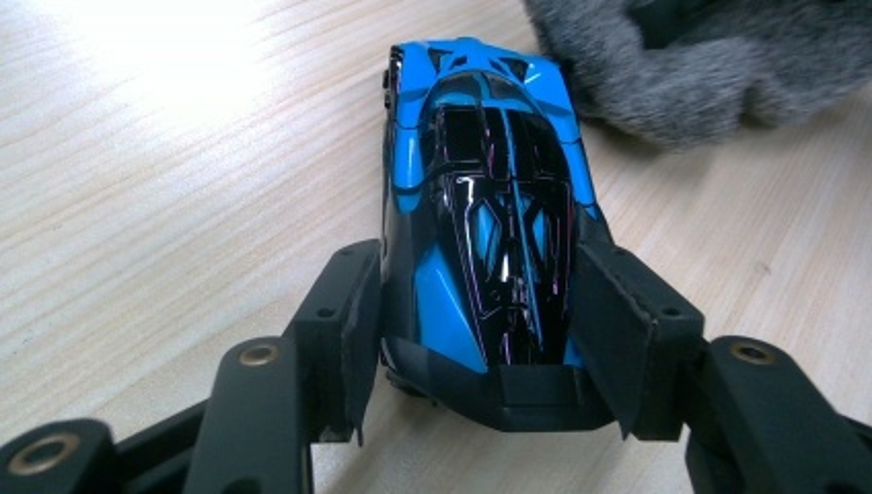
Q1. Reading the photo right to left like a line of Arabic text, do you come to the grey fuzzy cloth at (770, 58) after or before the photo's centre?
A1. before

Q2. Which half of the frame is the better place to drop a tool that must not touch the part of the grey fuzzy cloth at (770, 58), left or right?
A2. left

